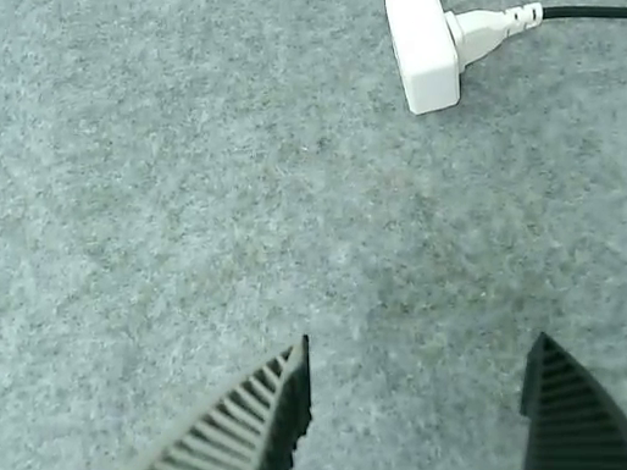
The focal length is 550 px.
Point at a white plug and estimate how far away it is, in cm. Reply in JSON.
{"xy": [434, 43], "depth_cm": 20.5}
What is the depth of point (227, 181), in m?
0.234
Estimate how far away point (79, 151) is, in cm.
25.0
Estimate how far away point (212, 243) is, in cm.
22.6
